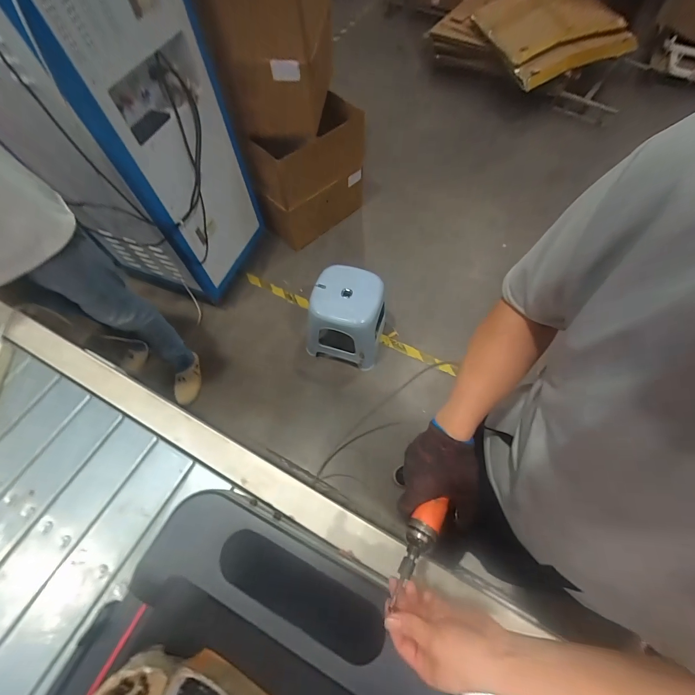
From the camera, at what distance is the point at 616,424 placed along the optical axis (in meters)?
0.260

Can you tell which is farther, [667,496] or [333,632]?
[333,632]

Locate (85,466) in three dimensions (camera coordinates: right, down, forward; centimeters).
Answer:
(-56.2, 25.7, 69.3)

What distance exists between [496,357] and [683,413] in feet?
0.876

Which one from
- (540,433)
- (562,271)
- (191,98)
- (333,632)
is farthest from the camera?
(191,98)

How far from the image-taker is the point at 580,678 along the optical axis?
1.031 feet

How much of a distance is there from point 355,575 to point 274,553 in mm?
129

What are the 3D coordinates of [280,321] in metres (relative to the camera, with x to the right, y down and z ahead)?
(-0.409, -0.158, 1.956)

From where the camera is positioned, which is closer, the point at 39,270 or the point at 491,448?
the point at 491,448

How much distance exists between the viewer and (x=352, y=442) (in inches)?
58.34

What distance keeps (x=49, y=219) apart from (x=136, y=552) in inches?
32.24

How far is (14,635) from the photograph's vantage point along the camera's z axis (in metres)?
0.570

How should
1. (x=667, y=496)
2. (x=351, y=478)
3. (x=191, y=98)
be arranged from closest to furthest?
(x=667, y=496) → (x=191, y=98) → (x=351, y=478)

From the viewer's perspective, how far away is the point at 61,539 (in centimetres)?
63.1

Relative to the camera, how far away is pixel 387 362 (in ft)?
5.305

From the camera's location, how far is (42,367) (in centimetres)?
78.8

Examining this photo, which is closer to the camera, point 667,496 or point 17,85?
point 667,496

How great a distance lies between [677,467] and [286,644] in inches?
20.56

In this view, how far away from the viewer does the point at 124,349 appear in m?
1.530

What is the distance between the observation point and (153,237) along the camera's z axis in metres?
1.243

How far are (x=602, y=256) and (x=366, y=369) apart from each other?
135.2 cm

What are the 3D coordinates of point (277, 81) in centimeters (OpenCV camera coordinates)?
(-25.9, -98.8, 119.9)

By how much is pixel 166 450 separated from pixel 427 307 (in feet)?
4.712
